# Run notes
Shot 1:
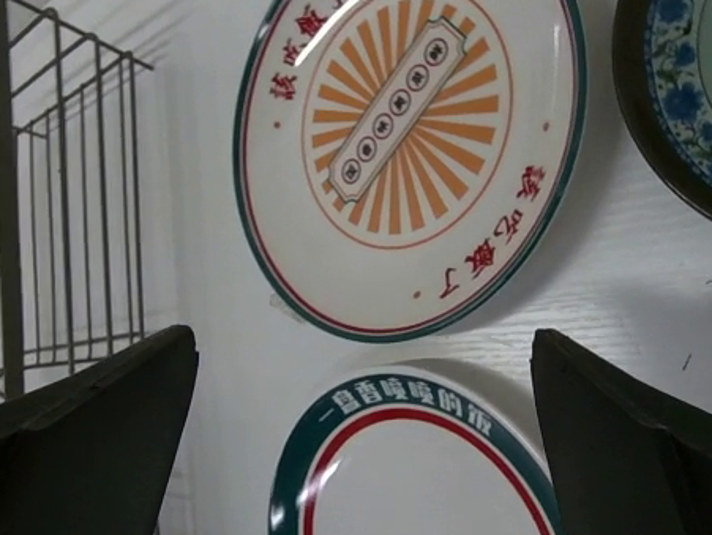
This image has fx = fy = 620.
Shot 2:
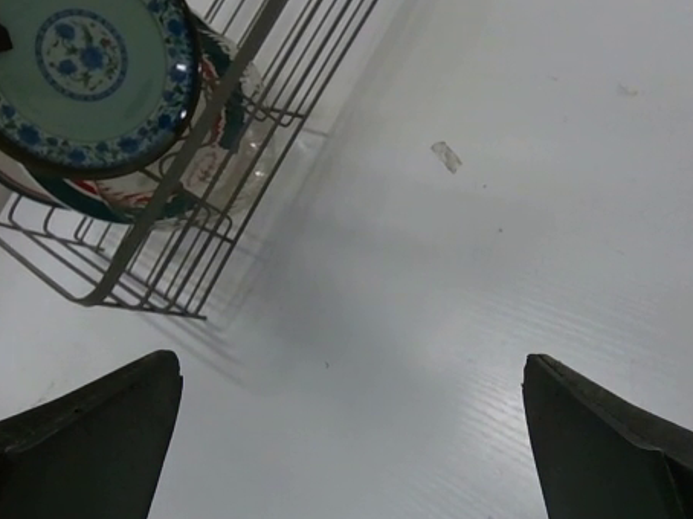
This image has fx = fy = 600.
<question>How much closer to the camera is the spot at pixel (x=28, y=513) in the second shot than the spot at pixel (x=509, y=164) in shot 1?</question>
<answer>17.0 cm.</answer>
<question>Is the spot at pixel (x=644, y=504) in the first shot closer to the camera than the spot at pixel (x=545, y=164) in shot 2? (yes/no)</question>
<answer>Yes.</answer>
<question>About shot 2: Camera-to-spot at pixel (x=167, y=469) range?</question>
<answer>42.7 cm.</answer>
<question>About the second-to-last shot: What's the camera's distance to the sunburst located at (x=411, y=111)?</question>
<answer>29.2 cm.</answer>
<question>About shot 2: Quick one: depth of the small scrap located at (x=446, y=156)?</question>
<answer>40.3 cm.</answer>
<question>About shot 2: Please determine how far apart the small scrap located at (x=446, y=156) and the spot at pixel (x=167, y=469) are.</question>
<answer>29.5 cm.</answer>
